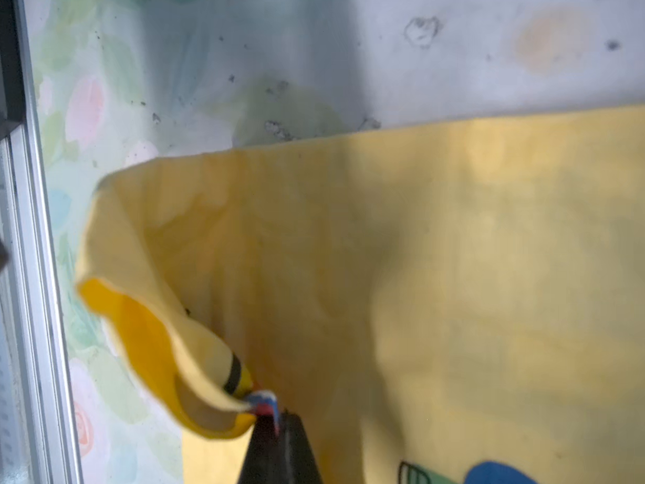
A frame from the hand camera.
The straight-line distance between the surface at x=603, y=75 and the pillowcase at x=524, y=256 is 3.7 cm.
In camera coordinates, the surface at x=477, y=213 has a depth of 8.8 cm.
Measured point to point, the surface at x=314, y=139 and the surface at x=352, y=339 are 5.6 cm apart.
